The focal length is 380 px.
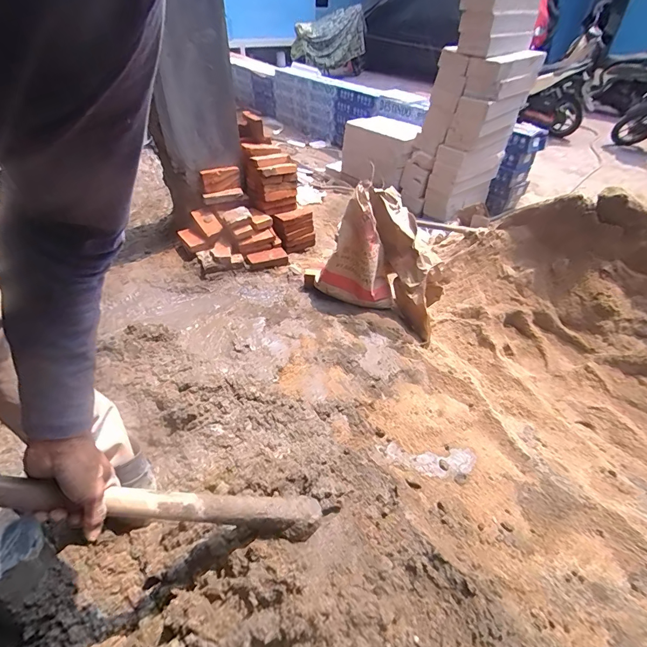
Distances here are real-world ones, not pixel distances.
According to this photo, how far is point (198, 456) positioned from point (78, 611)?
339 millimetres

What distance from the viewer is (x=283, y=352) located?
138.9 centimetres

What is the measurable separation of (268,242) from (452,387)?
1086 millimetres

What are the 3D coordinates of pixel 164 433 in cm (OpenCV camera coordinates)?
(-42.0, 29.2, 100.3)

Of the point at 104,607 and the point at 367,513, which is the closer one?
the point at 104,607

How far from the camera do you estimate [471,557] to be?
871 mm

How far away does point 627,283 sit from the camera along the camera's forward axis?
1659mm

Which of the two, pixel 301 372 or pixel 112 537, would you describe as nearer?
pixel 112 537

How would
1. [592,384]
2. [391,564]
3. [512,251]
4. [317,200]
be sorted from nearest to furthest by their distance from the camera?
[391,564] < [592,384] < [512,251] < [317,200]

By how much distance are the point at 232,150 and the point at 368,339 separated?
109.3 centimetres

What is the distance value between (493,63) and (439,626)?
248.5 centimetres

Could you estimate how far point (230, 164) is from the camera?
5.856 feet

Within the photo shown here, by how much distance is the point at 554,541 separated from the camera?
3.119 feet

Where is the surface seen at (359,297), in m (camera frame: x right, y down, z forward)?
(0.155, -0.113, 1.639)

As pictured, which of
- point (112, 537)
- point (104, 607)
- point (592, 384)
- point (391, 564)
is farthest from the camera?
point (592, 384)

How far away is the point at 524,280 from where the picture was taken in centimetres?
171.2

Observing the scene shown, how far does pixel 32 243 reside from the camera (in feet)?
1.200

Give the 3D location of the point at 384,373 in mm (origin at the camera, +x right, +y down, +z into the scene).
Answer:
(223, 183, 1390)

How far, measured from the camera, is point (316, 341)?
4.837ft

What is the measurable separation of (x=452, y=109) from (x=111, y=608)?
2.611 meters

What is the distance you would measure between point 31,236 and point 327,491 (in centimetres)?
77.3

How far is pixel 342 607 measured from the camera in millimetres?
733
